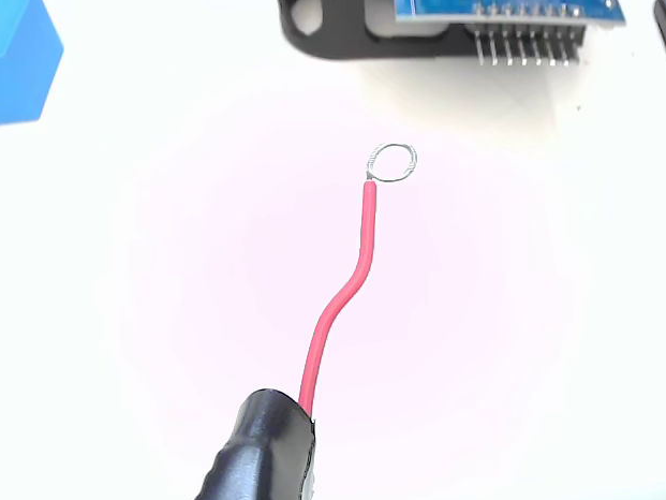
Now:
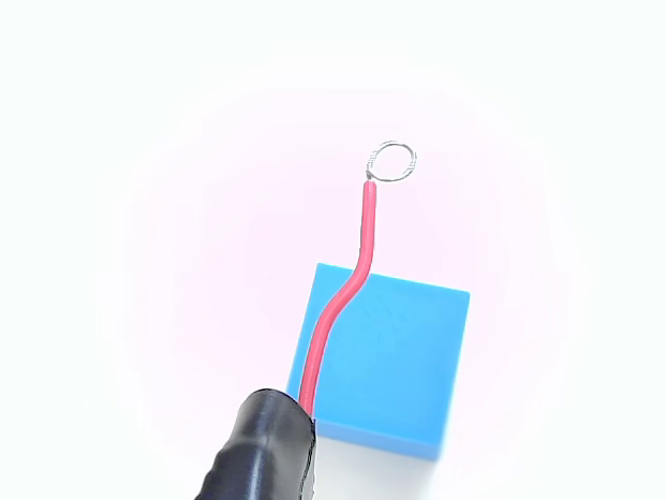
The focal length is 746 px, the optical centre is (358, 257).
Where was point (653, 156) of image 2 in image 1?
out of view
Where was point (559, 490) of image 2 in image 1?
[119, 116]
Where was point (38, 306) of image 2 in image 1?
out of view
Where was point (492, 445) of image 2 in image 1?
[75, 102]
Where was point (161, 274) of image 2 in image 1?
out of view
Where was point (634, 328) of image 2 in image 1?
[180, 18]
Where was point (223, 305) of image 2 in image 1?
out of view
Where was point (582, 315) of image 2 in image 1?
[143, 21]
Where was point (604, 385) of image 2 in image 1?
[154, 52]
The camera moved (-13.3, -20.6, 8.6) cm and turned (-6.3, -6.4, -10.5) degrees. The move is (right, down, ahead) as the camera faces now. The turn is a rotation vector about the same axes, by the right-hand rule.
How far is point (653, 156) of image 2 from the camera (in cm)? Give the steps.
Match in image 1: out of view, so can't triangulate
Depth ≈ 29.6 cm
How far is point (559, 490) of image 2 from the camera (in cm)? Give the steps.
Match in image 1: (119, 116)
Lens distortion: too large to triangulate
Depth ≈ 24.7 cm
